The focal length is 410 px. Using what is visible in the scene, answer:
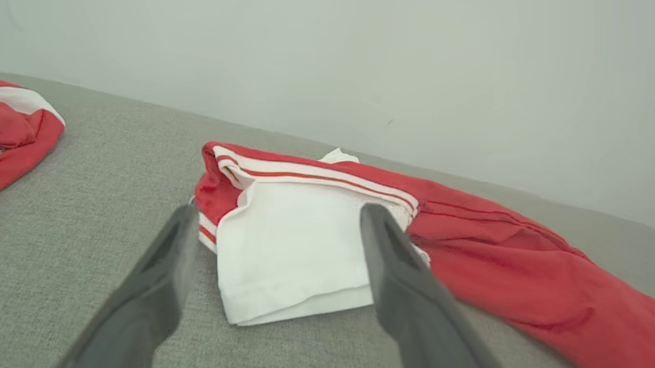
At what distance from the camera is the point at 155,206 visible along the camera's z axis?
276 mm

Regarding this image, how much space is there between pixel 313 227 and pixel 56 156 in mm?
211

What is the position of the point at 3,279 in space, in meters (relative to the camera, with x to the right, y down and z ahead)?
(-0.173, 0.051, 0.193)

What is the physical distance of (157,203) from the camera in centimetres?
28.0

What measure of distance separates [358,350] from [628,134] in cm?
74.9

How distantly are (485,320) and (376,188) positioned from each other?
0.118 metres

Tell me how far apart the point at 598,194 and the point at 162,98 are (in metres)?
0.802

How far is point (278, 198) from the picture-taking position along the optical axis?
0.881ft

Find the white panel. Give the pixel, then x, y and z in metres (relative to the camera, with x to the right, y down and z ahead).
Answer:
(290, 246), at (-0.022, 0.038, 0.242)

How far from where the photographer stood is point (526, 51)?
0.665 metres

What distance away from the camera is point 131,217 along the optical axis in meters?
0.260

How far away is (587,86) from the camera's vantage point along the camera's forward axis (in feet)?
2.317

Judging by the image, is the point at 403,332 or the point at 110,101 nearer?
the point at 403,332

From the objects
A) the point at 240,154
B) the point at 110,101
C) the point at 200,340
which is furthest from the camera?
the point at 110,101

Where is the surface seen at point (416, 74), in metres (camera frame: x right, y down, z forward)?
(0.136, -0.169, 0.656)

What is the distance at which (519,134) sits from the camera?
2.395ft

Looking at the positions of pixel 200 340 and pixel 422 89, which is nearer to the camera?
pixel 200 340

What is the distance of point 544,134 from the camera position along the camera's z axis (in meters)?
0.735
